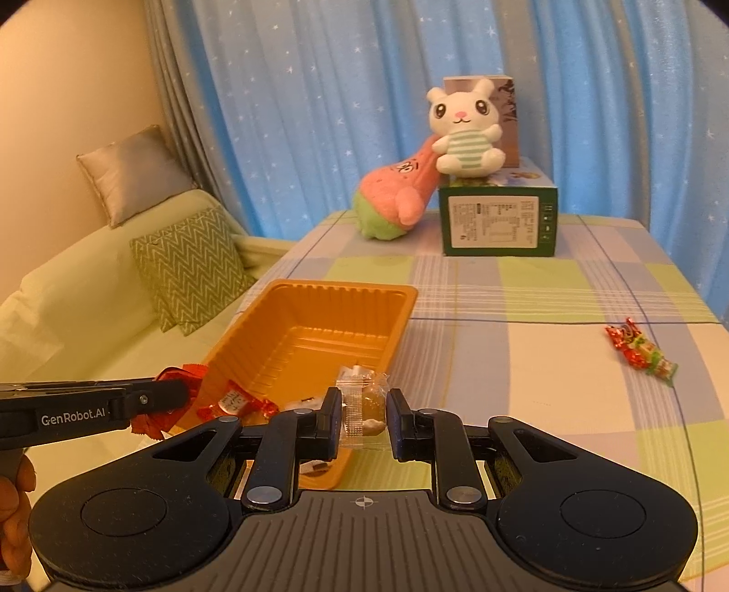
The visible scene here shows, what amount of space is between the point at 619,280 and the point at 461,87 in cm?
43.8

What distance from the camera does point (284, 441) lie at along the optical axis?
3.08 inches

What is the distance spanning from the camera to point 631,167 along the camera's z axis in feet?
1.83

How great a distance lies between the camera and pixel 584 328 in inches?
15.12

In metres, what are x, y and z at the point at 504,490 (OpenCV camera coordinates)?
(0.034, 0.042, 0.069)

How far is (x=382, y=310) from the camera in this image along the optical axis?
433 millimetres

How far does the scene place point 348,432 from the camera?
0.13 m

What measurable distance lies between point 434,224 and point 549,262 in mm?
271

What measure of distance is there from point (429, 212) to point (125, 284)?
1101 millimetres

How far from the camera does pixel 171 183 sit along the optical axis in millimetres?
1225

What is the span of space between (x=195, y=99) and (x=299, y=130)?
56.7cm

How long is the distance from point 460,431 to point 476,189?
505 mm

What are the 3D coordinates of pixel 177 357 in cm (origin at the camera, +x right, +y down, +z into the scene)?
(-64.1, 14.6, 104.3)

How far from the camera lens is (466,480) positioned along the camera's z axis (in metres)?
0.06

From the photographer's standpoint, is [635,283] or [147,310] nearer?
[635,283]

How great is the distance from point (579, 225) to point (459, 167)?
328mm

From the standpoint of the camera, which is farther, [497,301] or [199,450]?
[497,301]

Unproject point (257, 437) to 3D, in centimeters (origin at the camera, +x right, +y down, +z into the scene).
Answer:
(-2.9, 3.4, 8.7)

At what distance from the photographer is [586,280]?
0.46 metres

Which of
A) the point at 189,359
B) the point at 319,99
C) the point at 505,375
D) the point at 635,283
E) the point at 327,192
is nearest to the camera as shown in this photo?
the point at 505,375

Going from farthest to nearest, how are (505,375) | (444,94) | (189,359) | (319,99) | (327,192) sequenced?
(327,192) > (189,359) > (319,99) > (444,94) > (505,375)

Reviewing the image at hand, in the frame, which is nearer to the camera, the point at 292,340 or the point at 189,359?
the point at 292,340

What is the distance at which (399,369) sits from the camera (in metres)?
0.40
